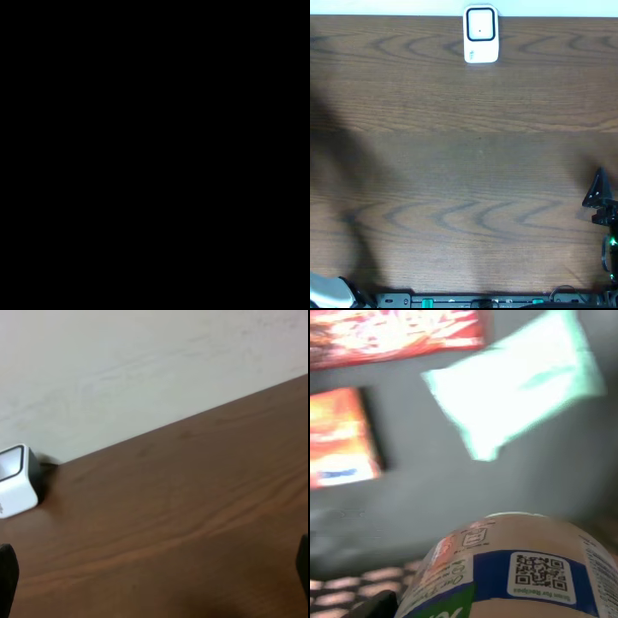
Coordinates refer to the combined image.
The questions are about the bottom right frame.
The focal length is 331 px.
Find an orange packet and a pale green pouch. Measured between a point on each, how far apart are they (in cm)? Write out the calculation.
Orange packet: pixel (328, 438), depth ≈ 25.5 cm
Pale green pouch: pixel (516, 380), depth ≈ 28.7 cm
Gap in the image plane ≈ 15.7 cm
Depth gap = 28.7 − 25.5 = 3.2 cm
Distance = √(gap in the image plane² + depth gap²) = √(15.7² + 3.2²) = 16.0 cm
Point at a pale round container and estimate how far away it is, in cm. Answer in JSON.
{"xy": [511, 604], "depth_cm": 6.4}
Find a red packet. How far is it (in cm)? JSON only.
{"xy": [365, 334], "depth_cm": 25.7}
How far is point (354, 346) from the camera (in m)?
0.258
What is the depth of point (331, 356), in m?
0.256
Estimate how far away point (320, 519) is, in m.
0.294
